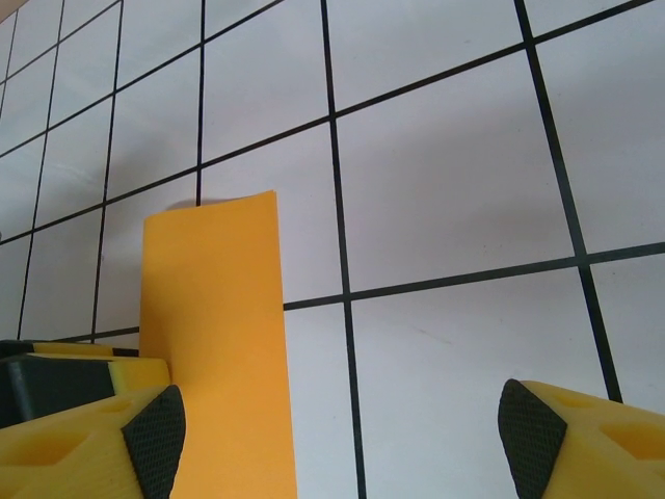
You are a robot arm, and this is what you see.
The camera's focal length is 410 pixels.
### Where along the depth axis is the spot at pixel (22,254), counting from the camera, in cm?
36 centimeters

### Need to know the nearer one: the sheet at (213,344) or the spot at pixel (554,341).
The spot at pixel (554,341)

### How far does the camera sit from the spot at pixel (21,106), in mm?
421 millimeters

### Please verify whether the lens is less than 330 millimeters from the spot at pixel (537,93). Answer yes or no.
Yes

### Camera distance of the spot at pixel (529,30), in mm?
182 millimeters

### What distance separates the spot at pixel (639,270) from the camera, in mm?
145 millimeters

